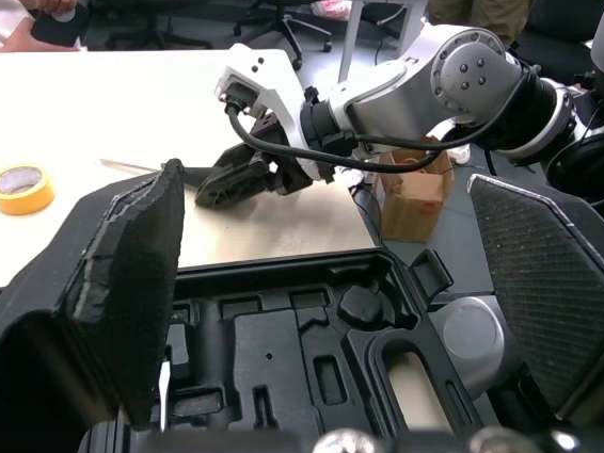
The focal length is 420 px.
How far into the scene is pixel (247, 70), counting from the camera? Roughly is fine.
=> approximately 30 cm
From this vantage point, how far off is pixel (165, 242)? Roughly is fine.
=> approximately 8 cm
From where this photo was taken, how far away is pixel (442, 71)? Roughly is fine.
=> approximately 27 cm
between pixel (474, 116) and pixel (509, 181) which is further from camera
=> pixel (474, 116)
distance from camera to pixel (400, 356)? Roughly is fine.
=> approximately 27 cm
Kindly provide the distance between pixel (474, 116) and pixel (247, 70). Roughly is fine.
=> approximately 17 cm
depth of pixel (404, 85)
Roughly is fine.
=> approximately 28 cm
